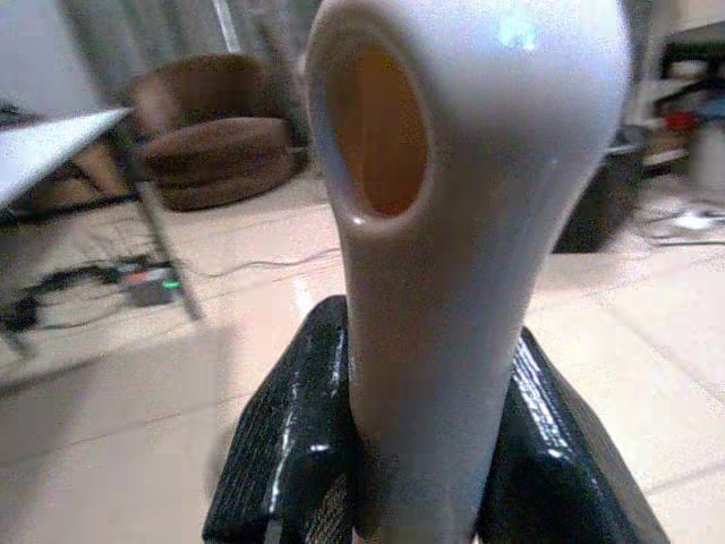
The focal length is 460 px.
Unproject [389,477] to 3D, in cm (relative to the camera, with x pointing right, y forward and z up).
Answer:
(0.3, 6.1, -2.7)

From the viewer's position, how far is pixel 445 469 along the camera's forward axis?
0.193 feet

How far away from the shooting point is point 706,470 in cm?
83.4

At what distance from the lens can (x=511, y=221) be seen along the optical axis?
63mm

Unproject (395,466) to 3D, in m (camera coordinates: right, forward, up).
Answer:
(0.004, 0.060, -0.025)

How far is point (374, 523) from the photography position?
68 mm

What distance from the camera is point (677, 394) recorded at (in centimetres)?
95.4

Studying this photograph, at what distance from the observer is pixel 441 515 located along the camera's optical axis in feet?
0.21

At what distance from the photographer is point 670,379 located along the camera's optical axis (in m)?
0.99

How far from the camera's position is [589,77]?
5.5cm

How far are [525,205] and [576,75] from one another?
0.02 m

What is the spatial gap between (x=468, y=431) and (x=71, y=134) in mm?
1170

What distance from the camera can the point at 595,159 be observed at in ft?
0.21

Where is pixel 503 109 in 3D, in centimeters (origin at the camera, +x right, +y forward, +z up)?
(1.6, 5.4, 1.9)
